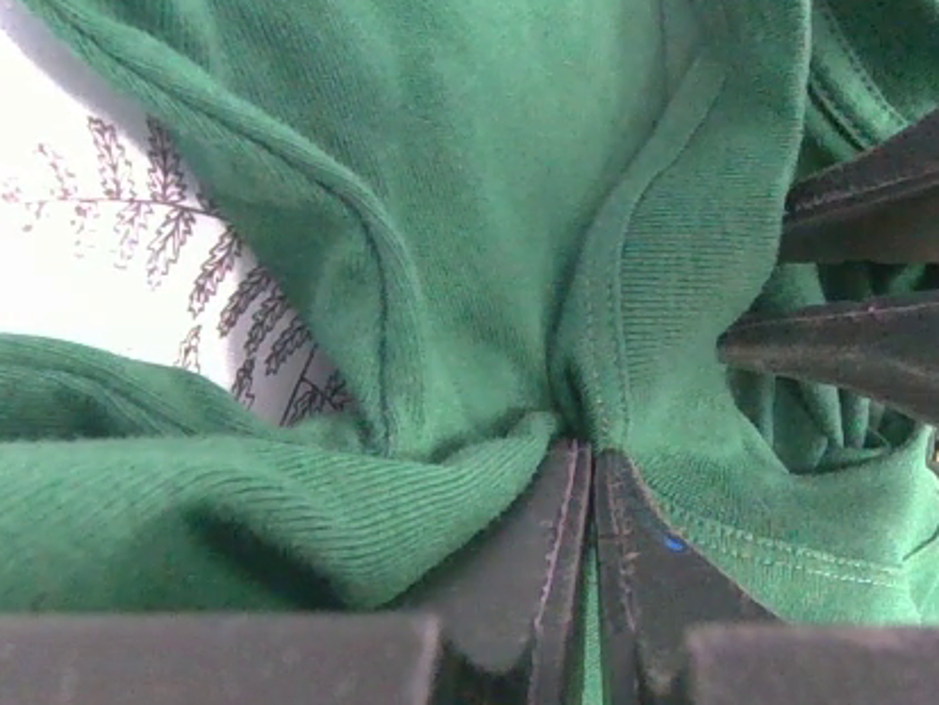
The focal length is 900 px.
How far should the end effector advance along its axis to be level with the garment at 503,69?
0.033 metres
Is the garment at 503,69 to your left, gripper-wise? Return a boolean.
true
